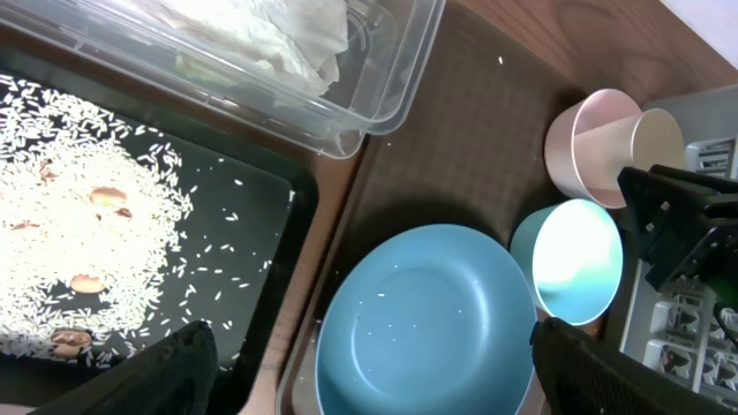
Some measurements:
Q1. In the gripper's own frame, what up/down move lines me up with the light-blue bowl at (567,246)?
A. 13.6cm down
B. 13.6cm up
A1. A. 13.6cm down

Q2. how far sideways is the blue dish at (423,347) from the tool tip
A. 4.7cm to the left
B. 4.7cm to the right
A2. B. 4.7cm to the right

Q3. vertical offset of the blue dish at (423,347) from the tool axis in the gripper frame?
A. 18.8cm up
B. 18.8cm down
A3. B. 18.8cm down

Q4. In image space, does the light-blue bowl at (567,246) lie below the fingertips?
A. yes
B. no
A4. B. no

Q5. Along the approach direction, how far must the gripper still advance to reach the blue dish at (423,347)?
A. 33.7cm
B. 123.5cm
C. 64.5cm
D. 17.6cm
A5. D. 17.6cm

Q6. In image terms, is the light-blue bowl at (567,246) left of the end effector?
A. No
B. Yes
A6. A. No

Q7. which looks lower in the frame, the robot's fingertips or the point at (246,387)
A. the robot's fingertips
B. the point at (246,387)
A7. B. the point at (246,387)

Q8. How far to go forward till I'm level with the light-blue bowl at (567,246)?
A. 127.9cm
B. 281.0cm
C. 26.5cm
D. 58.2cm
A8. C. 26.5cm

